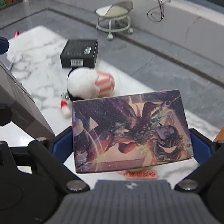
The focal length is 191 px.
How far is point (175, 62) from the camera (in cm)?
133.2
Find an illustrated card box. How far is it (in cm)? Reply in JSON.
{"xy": [132, 130], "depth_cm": 11.7}
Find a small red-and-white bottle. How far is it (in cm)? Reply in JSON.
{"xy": [65, 108], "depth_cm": 42.2}
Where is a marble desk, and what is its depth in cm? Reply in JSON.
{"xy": [35, 51], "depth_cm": 62.1}
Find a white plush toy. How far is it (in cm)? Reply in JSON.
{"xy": [85, 83], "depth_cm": 42.2}
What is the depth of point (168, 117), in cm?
12.1
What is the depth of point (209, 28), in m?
1.259
